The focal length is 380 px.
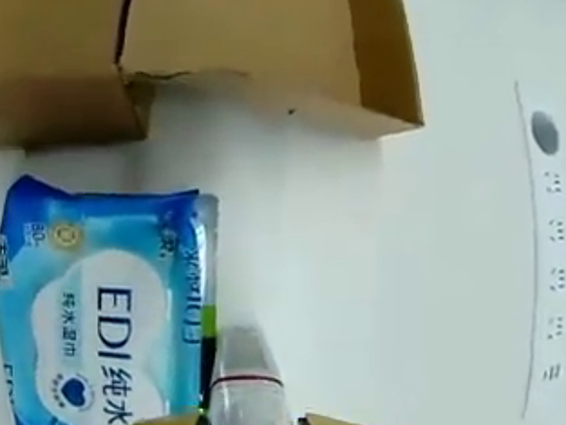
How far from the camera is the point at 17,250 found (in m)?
0.161

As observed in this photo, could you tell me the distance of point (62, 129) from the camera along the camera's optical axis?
0.179 meters

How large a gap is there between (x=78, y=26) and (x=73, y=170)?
0.341 ft

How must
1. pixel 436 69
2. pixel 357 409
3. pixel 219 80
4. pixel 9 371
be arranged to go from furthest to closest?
1. pixel 436 69
2. pixel 357 409
3. pixel 9 371
4. pixel 219 80

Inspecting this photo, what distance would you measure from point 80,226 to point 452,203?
0.236 m

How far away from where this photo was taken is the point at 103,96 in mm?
148

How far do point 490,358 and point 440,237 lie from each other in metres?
0.108

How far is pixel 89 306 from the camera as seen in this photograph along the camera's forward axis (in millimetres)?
165

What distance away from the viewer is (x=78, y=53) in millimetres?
209

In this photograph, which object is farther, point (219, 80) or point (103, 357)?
point (103, 357)

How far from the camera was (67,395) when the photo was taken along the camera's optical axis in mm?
158

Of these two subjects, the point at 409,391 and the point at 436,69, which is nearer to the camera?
the point at 409,391

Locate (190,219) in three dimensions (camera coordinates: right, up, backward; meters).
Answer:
(-0.043, -0.003, -0.175)

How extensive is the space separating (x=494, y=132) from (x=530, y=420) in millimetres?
253

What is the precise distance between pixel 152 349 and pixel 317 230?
11.7cm

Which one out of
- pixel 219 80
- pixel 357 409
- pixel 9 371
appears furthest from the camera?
pixel 357 409

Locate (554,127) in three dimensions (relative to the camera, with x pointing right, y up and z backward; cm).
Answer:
(25.9, 8.4, -29.2)

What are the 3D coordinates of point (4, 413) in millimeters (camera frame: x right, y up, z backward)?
(-179, -130, -175)

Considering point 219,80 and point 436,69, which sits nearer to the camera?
point 219,80

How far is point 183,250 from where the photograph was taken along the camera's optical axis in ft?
0.571

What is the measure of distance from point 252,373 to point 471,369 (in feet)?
0.641

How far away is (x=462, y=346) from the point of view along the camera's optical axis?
9.62 inches

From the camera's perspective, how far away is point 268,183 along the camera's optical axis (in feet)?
0.747
